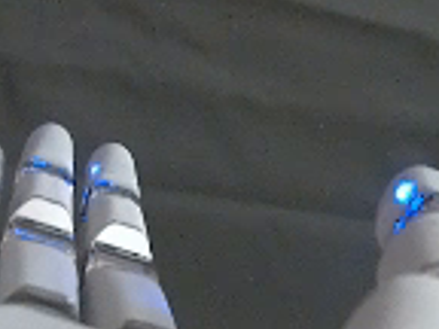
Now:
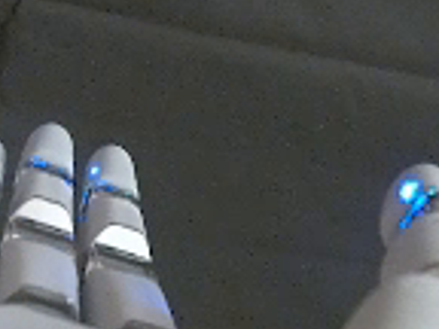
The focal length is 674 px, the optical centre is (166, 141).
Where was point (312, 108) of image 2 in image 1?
[231, 254]
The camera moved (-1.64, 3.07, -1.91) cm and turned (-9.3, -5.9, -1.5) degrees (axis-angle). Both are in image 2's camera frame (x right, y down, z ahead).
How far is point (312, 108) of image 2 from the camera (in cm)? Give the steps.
Match in image 1: (231, 254)
Lens distortion: small, but non-square pixels can throw off triangulation
Depth by eye ≈ 73.5 cm
